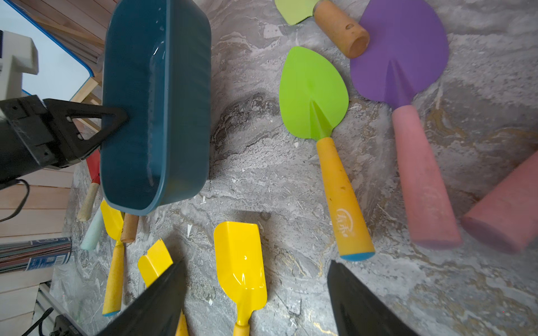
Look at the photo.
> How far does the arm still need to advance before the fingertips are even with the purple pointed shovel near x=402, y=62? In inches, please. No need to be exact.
5 inches or so.
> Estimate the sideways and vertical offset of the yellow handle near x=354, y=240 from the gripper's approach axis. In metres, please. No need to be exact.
The sideways and vertical offset from the gripper's axis to the yellow handle near x=354, y=240 is 0.07 metres to the right and 0.02 metres down.
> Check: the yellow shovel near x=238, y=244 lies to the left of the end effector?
yep
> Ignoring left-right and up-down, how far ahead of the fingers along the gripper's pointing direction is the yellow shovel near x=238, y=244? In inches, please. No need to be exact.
Roughly 4 inches.
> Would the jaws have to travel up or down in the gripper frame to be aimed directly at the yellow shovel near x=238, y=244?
To aim directly at the yellow shovel near x=238, y=244, the end effector must shift, in its own frame, down.
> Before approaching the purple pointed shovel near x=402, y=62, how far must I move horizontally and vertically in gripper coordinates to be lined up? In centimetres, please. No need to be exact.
Move 13 centimetres to the right and 9 centimetres up.
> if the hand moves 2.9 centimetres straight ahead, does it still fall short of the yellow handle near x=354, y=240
yep
